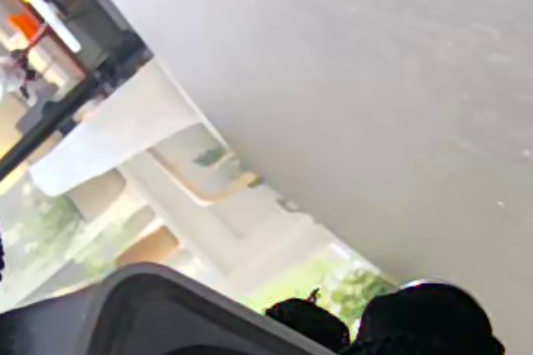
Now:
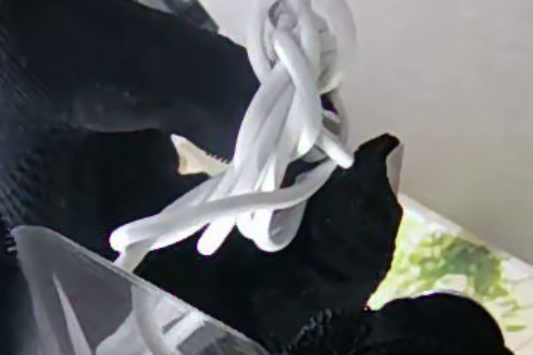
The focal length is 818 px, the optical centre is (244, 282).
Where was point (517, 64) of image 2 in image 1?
[400, 147]
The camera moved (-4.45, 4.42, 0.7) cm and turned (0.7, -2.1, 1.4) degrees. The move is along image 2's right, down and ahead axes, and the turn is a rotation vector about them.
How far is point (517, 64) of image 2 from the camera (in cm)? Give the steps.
In image 1: (400, 147)
Lens distortion: small
With the camera's turn undone = (400, 147) rotated by (-0.7, 2.1, -1.4) degrees = (428, 152)
Shift in x = 428 - 517 = -89 px
Pixels from centre = 428 - 244 = 184 px
Depth = (focal length * move right - pixels from centre * move ahead) / shift = (818 * (-4.45) - 184 * 0.7) / (-89) = (-3640.1 - 128.8) / (-89) = -3768.9 / (-89) = 42.3 cm
